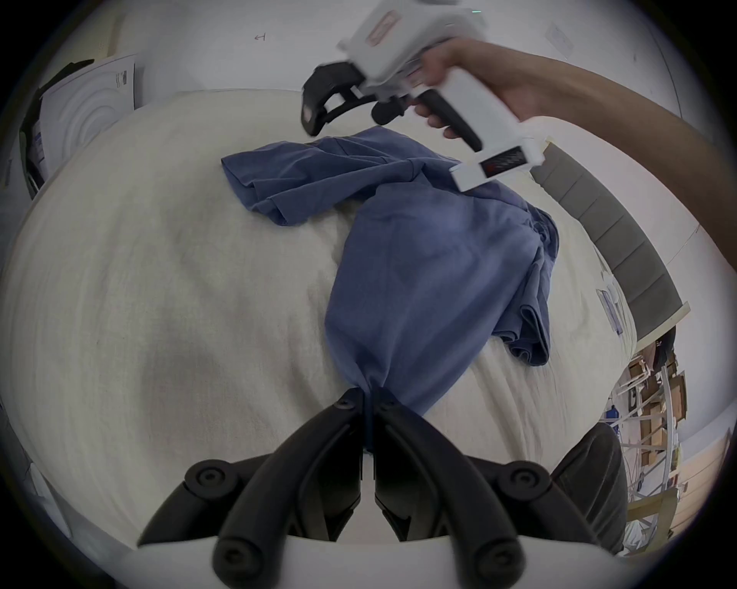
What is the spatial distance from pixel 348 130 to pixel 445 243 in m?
0.310

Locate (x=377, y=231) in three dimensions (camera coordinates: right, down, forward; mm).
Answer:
(7, -55, 181)

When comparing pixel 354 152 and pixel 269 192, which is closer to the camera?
pixel 269 192

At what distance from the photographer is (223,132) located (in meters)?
0.221

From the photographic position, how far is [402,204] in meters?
0.186

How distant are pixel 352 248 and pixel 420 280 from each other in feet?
0.199

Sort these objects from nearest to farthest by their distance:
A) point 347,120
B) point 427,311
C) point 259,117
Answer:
point 427,311 → point 259,117 → point 347,120

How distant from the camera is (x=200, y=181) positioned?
0.518 feet

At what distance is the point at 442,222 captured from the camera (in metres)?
0.183

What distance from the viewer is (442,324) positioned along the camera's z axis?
155mm

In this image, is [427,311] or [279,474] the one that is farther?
[427,311]

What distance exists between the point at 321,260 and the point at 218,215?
0.347 feet

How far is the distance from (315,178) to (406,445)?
0.242 m

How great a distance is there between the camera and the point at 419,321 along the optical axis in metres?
0.151

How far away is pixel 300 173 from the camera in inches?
7.83

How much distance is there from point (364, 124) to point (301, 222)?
35.7cm

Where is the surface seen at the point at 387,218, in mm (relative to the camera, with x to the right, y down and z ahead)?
(17, -67, 184)

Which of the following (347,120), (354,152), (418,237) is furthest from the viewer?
(347,120)

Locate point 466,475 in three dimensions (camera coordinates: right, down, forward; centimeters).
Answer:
(2.7, 5.1, 4.3)

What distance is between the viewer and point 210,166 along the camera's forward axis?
17.3 centimetres

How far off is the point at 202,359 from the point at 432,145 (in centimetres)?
59.6

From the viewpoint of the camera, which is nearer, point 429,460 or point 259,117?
point 429,460

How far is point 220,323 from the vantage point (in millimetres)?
126
